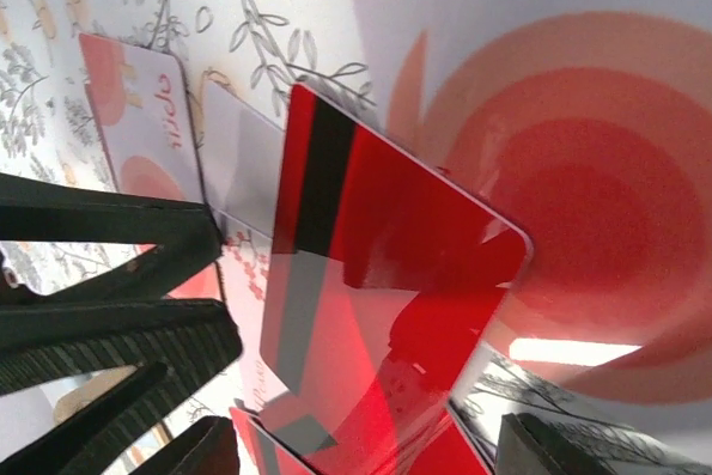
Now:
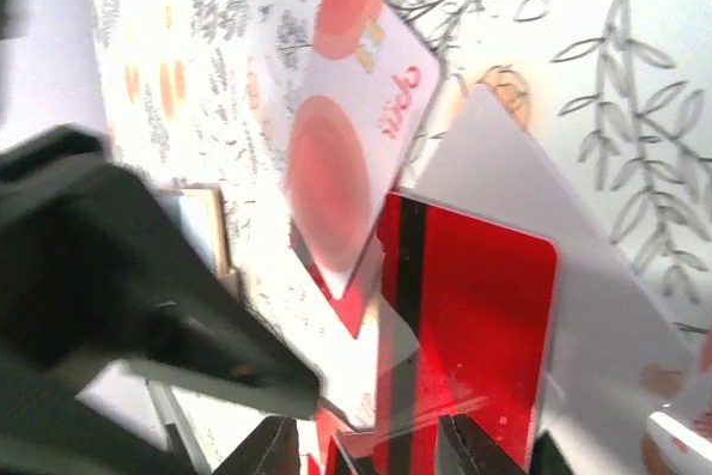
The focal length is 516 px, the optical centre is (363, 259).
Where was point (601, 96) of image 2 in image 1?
[265, 62]
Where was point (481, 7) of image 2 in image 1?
[176, 31]
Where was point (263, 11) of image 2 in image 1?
[49, 105]
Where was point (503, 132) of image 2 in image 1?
[230, 119]
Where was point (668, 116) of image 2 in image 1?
[302, 57]
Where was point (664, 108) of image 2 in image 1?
[298, 52]
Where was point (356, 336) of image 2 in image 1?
hidden
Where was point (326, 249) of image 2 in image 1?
hidden
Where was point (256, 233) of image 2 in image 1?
hidden
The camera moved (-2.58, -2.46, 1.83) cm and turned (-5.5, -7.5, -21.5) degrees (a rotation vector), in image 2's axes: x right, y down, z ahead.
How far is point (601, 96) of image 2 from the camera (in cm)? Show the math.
Same point in image 1: (265, 62)
Lens distortion: small
Without the rotation = (265, 62) rotated by (5.5, 7.5, 21.5) degrees = (420, -5)
Shift in x = 420 − 601 = -181 px
Pixels from centre = 420 − 363 = 57 px
Depth = (focal length × move right − pixels from centre × move ahead) ÷ shift = (516 × (-2.58) − 57 × 1.83) ÷ (-181) = (-1331.28 − 104.31) ÷ (-181) = -1435.59 ÷ (-181) = 7.9 cm
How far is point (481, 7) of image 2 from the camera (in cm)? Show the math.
Same point in image 1: (176, 31)
Lens distortion: small
Without the rotation = (176, 31) rotated by (5.5, 7.5, 21.5) degrees = (347, -65)
Shift in x = 347 − 481 = -134 px
Pixels from centre = 347 − 363 = -16 px
Depth = (focal length × move right − pixels from centre × move ahead) ÷ shift = (516 × (-2.58) − (-16) × 1.83) ÷ (-134) = (-1331.28 − (-29.28)) ÷ (-134) = -1302 ÷ (-134) = 9.7 cm
